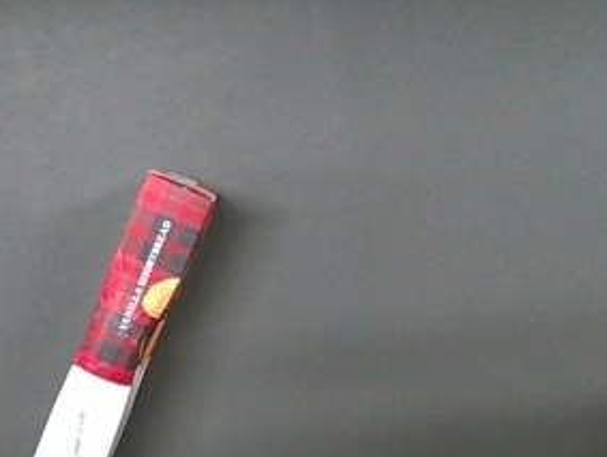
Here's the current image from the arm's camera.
How far off is point column 447, row 3 from whoever took this picture? A rough figure will do.
56 centimeters
How far back from the lens is point column 425, row 262? A rough figure will do.
57 centimeters
How far away from the viewer does point column 108, row 43 sit? A rough figure will do.
54 centimeters
How far is point column 9, row 63 from where the picture was taken? A rough figure will do.
53 centimeters
